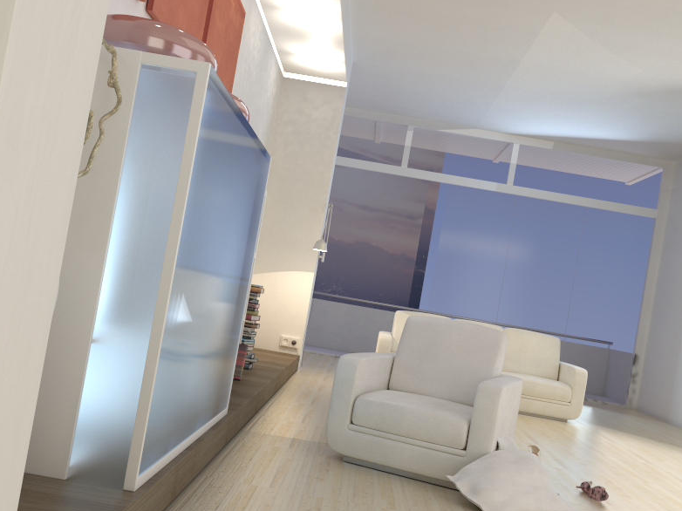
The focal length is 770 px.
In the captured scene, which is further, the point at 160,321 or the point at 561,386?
the point at 561,386

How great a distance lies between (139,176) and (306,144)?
20.3 feet

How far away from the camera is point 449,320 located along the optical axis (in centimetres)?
474

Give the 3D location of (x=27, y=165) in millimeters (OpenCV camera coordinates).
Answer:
(-520, -149, 1295)

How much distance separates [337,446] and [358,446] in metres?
0.13

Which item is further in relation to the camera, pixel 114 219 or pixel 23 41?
pixel 114 219

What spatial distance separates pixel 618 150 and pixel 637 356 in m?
2.94

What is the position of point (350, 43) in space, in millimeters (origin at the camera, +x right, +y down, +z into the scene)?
(97, -2206, 8103)

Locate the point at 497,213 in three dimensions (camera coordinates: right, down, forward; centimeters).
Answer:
(225, -61, 1112)

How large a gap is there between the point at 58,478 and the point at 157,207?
0.92 meters

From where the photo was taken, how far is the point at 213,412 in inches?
145

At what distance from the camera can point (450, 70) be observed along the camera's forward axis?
8.70m

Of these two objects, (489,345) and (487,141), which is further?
(487,141)

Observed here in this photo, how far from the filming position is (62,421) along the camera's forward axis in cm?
246

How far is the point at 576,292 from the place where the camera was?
1102 centimetres

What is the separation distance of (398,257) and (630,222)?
7.37 meters

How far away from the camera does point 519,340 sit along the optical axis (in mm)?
8490

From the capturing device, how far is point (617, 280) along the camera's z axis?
1101cm

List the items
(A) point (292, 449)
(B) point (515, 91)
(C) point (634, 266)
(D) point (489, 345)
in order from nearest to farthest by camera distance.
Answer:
(A) point (292, 449) → (D) point (489, 345) → (B) point (515, 91) → (C) point (634, 266)

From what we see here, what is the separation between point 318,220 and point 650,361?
5.33m

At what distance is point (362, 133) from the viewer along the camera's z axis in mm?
12422

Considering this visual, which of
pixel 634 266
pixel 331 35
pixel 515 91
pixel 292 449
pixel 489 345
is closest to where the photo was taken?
pixel 292 449

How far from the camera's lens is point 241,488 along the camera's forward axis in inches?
130
